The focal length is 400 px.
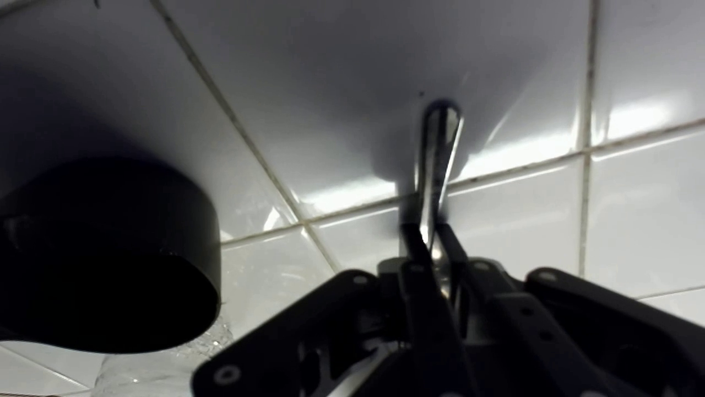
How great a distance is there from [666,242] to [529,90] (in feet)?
0.362

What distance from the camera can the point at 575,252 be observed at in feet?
0.596

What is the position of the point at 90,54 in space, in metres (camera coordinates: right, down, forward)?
(-0.076, -0.042, 0.116)

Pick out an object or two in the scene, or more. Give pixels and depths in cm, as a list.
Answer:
- slim shiny spoon (438, 149): 14.1 cm
- black cup (110, 242): 17.8 cm

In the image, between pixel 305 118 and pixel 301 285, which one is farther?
pixel 301 285

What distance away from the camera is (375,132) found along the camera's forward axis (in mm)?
136

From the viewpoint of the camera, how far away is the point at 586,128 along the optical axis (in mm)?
135

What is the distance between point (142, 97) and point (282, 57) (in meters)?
0.048

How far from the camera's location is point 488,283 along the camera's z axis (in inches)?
4.64

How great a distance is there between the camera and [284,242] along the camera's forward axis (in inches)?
7.03

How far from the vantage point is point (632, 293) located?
0.205m

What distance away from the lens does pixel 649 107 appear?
12.9cm

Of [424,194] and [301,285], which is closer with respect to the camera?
[424,194]

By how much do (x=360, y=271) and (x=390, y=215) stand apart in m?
0.048

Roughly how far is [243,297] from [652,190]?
0.618 feet

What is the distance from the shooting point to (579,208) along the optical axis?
16.2 cm

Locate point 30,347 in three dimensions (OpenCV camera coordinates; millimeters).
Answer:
(-203, 91, 252)

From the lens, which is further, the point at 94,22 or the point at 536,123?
the point at 536,123
